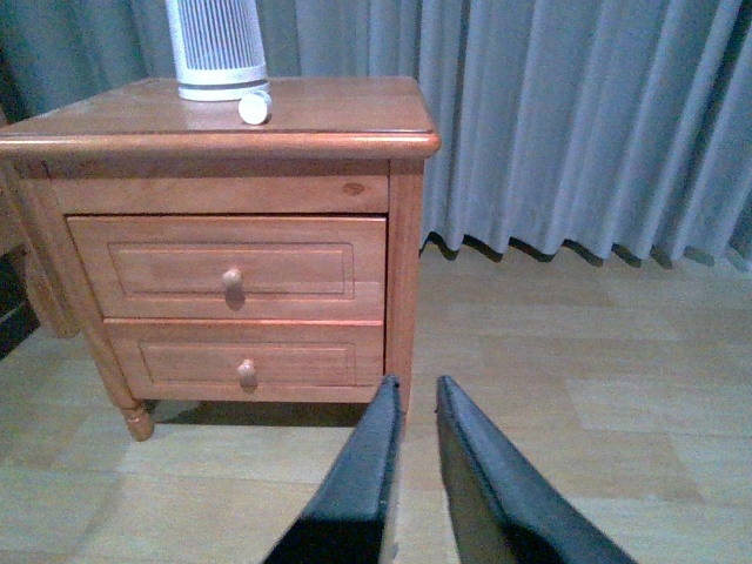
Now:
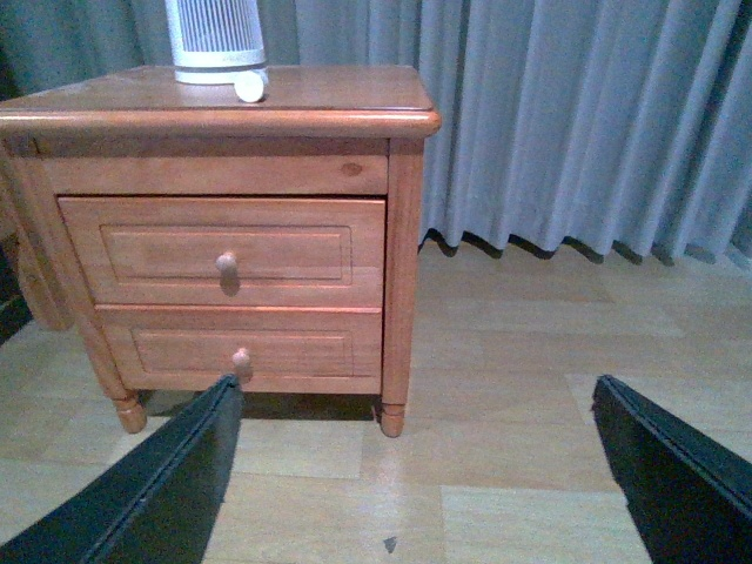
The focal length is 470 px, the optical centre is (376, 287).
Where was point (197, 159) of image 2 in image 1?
[203, 180]
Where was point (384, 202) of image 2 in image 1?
[385, 220]
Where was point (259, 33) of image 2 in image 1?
[260, 46]
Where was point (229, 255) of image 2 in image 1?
[234, 271]
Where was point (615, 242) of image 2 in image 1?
[614, 245]
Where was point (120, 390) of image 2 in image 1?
[128, 400]
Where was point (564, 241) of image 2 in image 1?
[564, 244]
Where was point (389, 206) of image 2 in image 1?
[390, 223]
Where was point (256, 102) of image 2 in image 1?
[260, 125]
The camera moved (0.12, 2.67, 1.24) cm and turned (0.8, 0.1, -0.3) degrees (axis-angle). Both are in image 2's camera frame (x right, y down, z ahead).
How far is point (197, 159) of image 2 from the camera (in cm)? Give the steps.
Same point in image 1: (203, 180)
Lens distortion: small
With the camera's turn undone = (203, 180) rotated by (-0.8, -0.1, 0.3) degrees = (203, 186)
Parallax in y = 186 - 159 = 27 px
Pixels from centre = 186 - 287 = -101 px
Depth = (focal length × move down - pixels from centre × move ahead) / parallax = (470 × 2.67 - (-101) × 1.24) / 27 = (1254.9 - (-125.24)) / 27 = 1380.14 / 27 = 51.1 cm
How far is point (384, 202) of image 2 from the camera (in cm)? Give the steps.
Same point in image 1: (385, 220)
Lens distortion: small
With the camera's turn undone = (385, 220) rotated by (-0.8, -0.1, 0.3) degrees = (384, 227)
Parallax in y = 227 - 202 = 25 px
Pixels from centre = 227 - 287 = -60 px
Depth = (focal length × move down - pixels from centre × move ahead) / parallax = (470 × 2.67 - (-60) × 1.24) / 25 = (1254.9 - (-74.4)) / 25 = 1329.3 / 25 = 53.2 cm
